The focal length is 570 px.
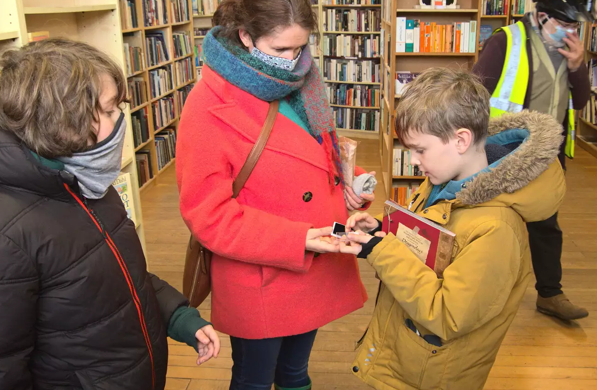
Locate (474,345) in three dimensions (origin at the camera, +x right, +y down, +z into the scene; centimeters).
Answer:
(42, 36, 137)

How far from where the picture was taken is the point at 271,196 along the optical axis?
1440 mm

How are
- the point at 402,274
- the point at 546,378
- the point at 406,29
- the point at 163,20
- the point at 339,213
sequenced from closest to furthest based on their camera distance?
the point at 402,274
the point at 339,213
the point at 546,378
the point at 406,29
the point at 163,20

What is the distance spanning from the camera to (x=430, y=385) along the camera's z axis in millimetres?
1379

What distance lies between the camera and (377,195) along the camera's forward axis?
5.04 m

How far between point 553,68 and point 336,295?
155cm

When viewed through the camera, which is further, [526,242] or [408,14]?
[408,14]

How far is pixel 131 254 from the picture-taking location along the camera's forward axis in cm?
119

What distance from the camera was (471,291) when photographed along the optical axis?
48.5 inches

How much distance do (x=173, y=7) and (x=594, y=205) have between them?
470 centimetres

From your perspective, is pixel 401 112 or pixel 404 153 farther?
pixel 404 153

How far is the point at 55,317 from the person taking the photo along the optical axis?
1038mm

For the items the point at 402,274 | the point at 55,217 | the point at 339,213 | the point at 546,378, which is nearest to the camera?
the point at 55,217

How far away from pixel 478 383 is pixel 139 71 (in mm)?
4602

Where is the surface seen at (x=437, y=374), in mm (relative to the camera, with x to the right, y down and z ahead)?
(334, 432, 1369)

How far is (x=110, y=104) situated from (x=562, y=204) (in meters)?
4.45

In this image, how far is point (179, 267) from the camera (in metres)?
3.61

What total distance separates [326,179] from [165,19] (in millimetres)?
5124

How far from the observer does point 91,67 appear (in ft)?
3.42

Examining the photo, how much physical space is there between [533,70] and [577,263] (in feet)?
5.47

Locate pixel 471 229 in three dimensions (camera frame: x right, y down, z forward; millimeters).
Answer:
(386, 77, 1266)

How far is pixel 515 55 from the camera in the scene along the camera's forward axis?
7.94 ft

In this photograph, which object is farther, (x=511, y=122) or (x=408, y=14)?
(x=408, y=14)
